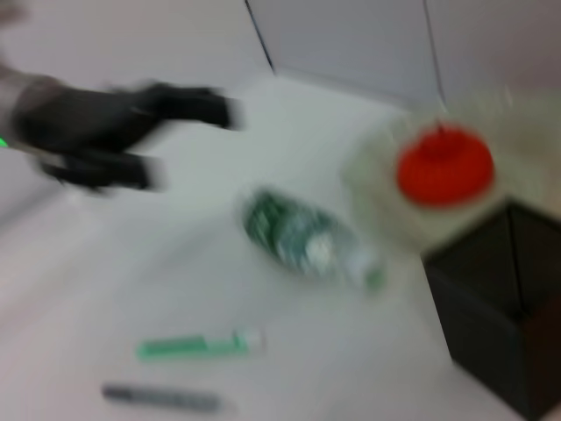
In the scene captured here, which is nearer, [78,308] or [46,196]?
[78,308]

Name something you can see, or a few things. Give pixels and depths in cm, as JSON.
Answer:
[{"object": "pen holder", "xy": [500, 299], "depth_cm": 27.8}, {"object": "knife", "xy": [197, 346], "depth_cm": 46.4}, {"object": "bottle", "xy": [307, 238], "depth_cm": 45.8}]

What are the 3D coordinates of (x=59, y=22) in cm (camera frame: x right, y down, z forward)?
(-31.7, -26.4, 74.8)

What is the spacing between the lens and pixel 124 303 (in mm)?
556

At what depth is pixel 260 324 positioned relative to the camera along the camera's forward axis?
0.465m

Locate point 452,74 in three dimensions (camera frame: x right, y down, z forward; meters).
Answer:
(0.180, -0.149, 0.580)

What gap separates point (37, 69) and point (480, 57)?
0.593m

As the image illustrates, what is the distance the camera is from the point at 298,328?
1.465 feet

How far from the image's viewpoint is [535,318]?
0.257 meters

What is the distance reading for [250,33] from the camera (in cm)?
90.1

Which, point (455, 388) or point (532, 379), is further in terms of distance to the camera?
point (455, 388)

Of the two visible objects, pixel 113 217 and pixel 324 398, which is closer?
pixel 324 398

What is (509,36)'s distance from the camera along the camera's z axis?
49.0 cm

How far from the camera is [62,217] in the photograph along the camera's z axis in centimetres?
76.8

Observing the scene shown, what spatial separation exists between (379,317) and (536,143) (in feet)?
0.735

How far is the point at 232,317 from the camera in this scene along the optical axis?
1.583 feet

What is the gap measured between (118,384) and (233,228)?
0.673 feet

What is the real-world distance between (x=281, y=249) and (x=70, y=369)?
232 millimetres
